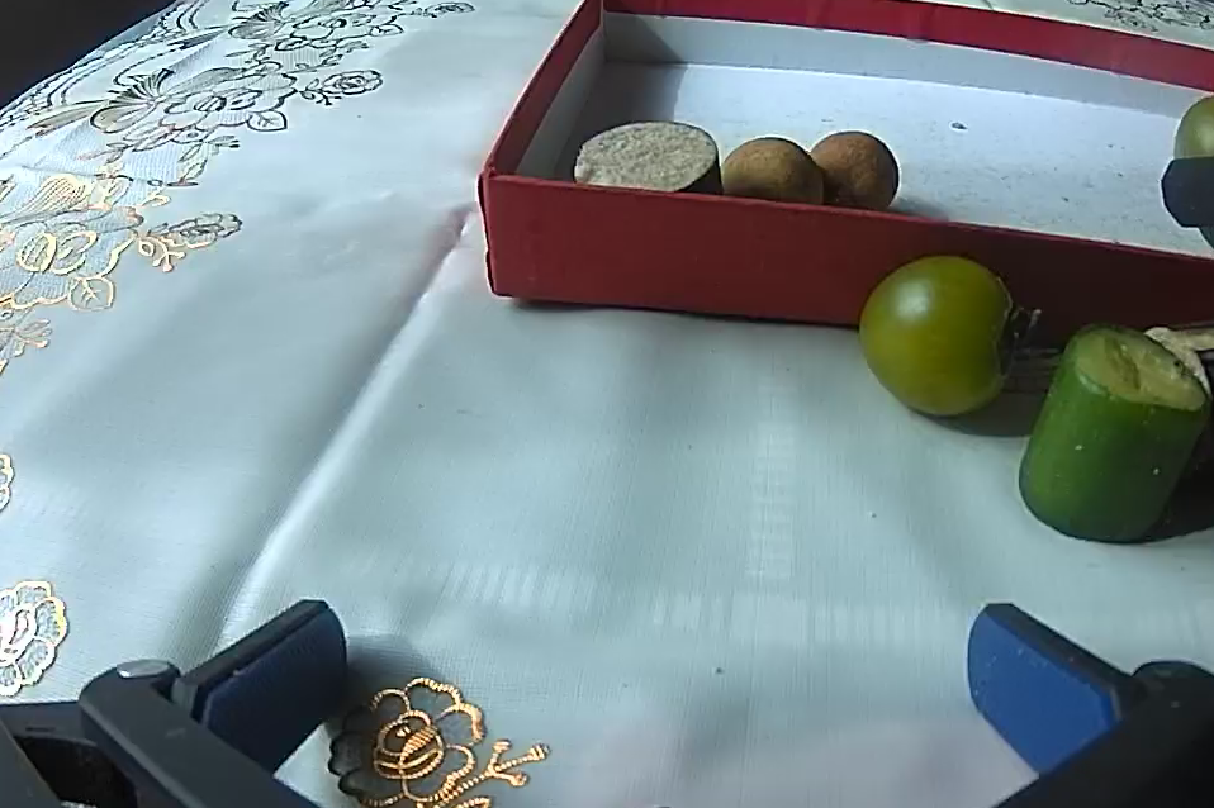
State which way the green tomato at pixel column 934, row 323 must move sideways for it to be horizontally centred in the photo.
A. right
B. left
B.
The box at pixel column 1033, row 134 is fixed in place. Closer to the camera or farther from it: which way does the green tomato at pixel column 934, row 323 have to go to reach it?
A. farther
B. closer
A.
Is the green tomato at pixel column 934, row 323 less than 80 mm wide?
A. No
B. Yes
B.
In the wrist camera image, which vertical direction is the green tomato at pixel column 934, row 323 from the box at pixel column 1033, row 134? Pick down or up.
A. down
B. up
A.
